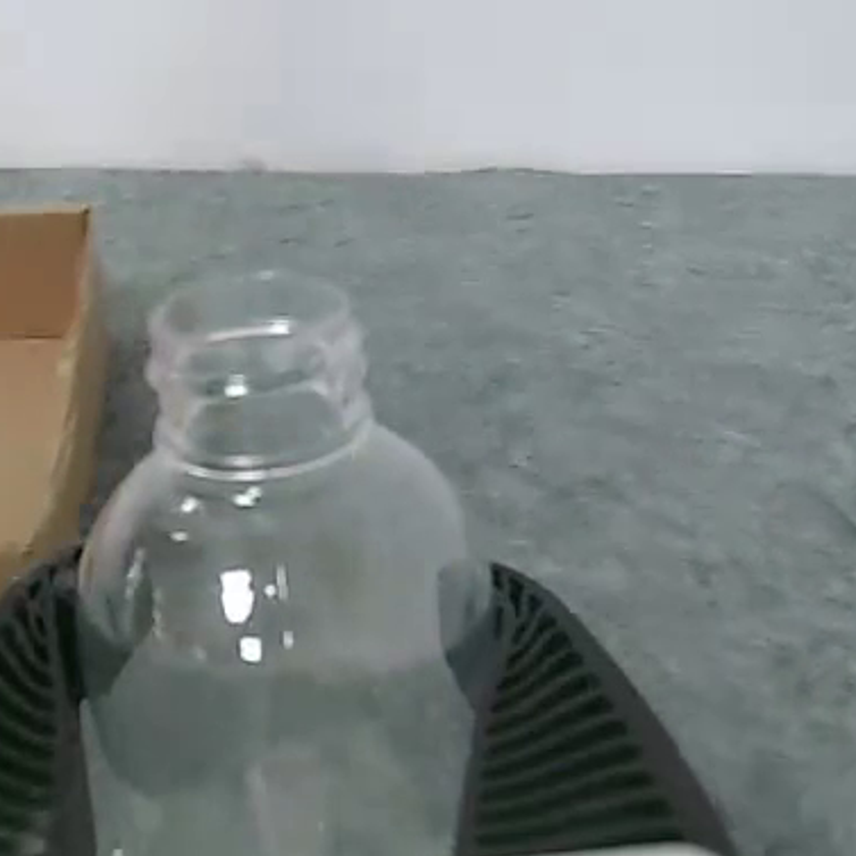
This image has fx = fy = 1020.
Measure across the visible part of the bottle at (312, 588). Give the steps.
True size: about 4.5 cm
Endpoints: (80, 588), (489, 588)
Size in the image = 489 - 80 = 409 px
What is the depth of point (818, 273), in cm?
41.9
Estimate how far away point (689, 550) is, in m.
0.308
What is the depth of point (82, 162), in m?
0.535
